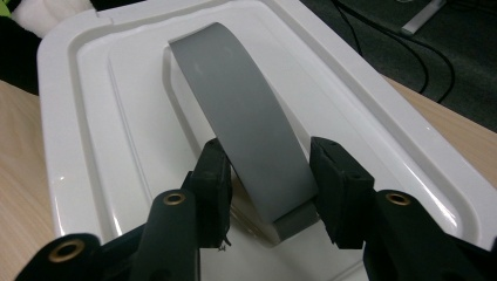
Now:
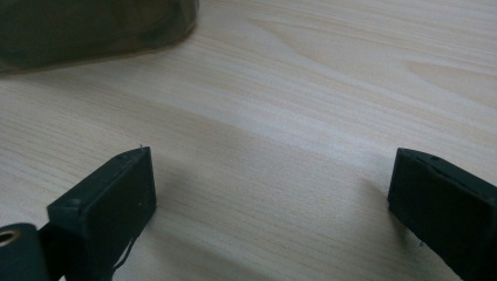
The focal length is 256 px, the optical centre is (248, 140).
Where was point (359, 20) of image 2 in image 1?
out of view
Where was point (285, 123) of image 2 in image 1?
out of view
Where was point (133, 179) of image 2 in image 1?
on the gripper
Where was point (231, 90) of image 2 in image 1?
out of view
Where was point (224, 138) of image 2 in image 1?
out of view
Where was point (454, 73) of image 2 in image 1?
out of view
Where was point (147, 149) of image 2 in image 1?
on the gripper
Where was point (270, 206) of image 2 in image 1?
out of view
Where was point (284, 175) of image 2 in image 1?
out of view
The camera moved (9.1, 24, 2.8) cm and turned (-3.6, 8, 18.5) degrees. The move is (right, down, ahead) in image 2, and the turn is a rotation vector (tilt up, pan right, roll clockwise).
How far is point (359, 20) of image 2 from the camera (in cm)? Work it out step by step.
In image 1: out of view, so can't triangulate
Estimated depth ≈ 14.8 cm
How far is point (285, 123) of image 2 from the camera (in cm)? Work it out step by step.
In image 1: out of view, so can't triangulate
Estimated depth ≈ 11.6 cm
